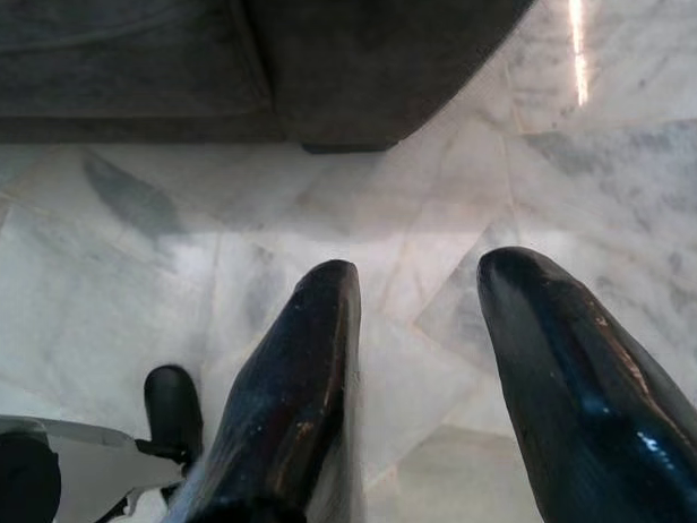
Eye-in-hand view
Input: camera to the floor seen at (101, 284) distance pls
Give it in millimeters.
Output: approximately 663 millimeters
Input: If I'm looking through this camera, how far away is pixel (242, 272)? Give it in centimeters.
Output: approximately 66.9 centimeters
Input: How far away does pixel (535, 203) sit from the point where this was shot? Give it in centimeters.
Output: approximately 69.7 centimeters
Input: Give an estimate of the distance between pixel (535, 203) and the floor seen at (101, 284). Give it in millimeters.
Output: approximately 659 millimeters
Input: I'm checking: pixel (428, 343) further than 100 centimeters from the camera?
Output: nope
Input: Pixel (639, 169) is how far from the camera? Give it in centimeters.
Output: approximately 71.1 centimeters
